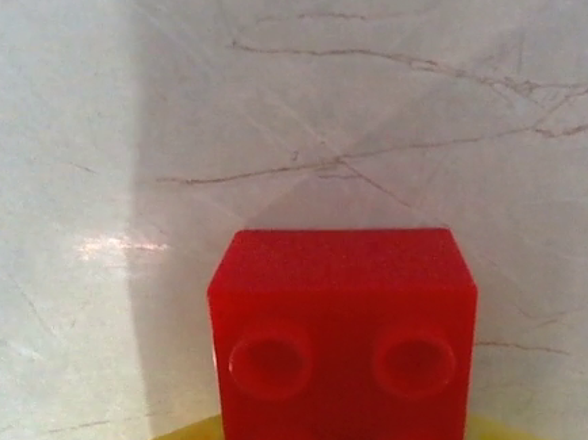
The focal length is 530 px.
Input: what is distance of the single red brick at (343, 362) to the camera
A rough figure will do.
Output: 64 mm
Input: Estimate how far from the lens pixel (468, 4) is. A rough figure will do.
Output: 65 mm
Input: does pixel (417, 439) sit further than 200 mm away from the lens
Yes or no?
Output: no
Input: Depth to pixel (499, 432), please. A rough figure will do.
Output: 77 mm
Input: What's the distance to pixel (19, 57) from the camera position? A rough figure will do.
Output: 73 mm
